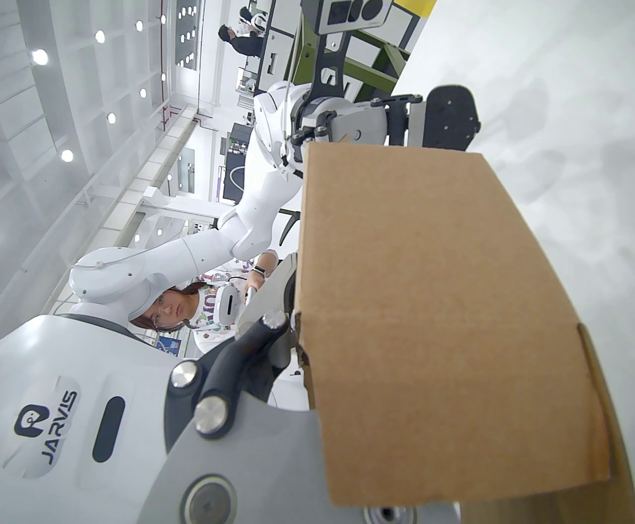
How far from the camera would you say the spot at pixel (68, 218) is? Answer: 4.161 m
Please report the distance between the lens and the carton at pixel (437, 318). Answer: 0.060 m
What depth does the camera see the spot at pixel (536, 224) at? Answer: 0.215 m
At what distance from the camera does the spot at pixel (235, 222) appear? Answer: 0.504 m
